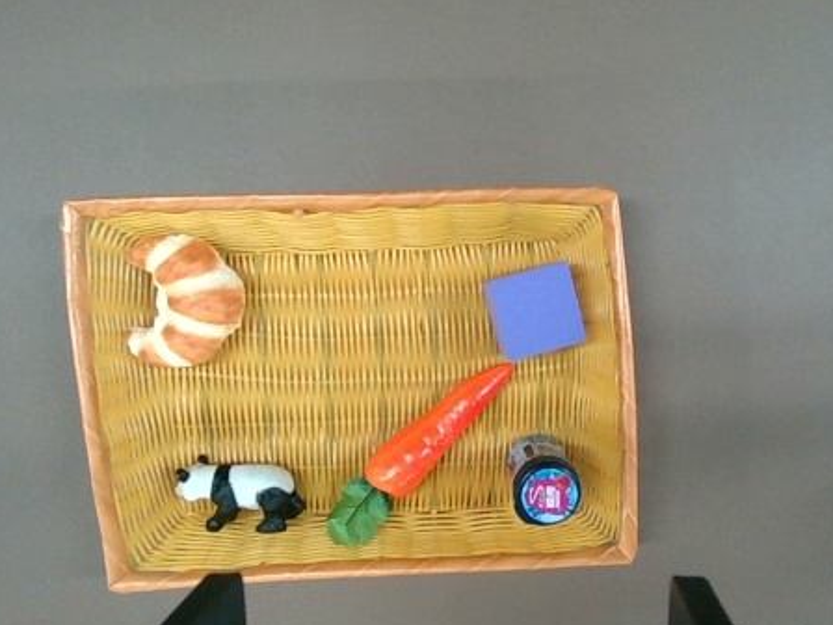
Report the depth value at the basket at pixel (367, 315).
Close to 57.7 centimetres.
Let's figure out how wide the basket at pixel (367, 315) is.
I'd say 27.7 centimetres.
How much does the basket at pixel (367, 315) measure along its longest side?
I make the basket at pixel (367, 315) about 39.5 centimetres.
